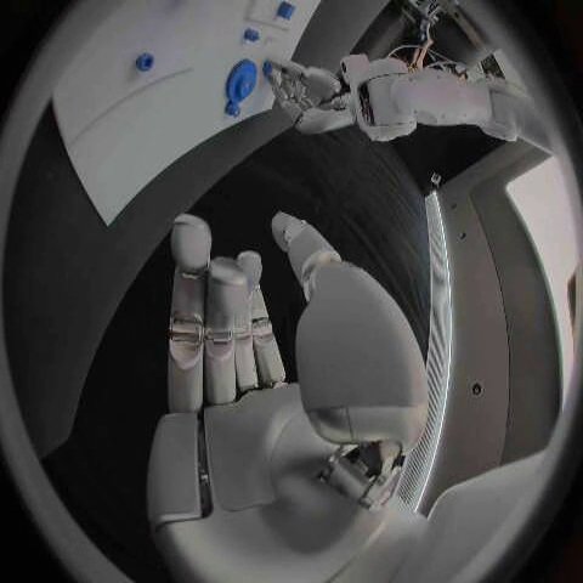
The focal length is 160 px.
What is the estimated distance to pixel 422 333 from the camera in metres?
1.23

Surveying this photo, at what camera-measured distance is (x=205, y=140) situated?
0.22 m

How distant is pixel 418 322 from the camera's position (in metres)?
1.23

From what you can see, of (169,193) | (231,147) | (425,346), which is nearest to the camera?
(169,193)

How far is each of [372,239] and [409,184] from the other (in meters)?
1.78

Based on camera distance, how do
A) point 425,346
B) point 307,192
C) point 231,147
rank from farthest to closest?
1. point 425,346
2. point 307,192
3. point 231,147

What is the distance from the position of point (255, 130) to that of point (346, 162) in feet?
3.98

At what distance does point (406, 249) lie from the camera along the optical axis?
1359 millimetres

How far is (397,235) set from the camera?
1337 millimetres

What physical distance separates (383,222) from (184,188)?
58.45 inches

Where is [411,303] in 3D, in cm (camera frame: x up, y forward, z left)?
(-8.7, 122.1, -111.4)

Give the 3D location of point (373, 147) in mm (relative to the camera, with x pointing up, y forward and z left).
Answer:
(1424, 1573, -1077)

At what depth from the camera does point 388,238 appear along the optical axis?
1238 millimetres

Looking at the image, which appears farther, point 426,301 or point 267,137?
point 426,301

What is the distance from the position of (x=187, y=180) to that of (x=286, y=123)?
1.274ft

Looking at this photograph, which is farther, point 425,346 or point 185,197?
point 425,346

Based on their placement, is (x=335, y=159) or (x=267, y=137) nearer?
(x=267, y=137)

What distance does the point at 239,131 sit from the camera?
28.5 cm

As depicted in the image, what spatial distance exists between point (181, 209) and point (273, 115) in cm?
31.2

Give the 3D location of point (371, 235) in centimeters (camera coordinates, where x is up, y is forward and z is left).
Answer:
(34.3, 113.5, -64.6)

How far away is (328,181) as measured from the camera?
1048 mm

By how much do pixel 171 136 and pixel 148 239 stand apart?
0.16 m

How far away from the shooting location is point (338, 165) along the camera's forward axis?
45.14 inches
